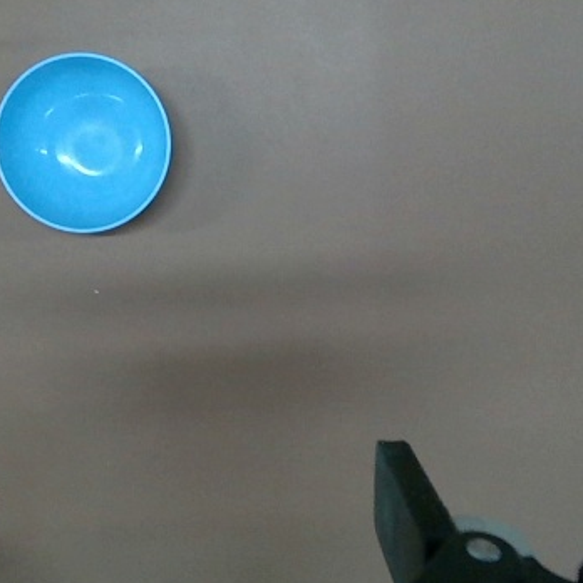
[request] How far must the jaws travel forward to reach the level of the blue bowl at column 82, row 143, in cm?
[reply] 37.6 centimetres
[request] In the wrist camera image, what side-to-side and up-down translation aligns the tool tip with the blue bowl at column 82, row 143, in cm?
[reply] left 10.8 centimetres / up 8.4 centimetres
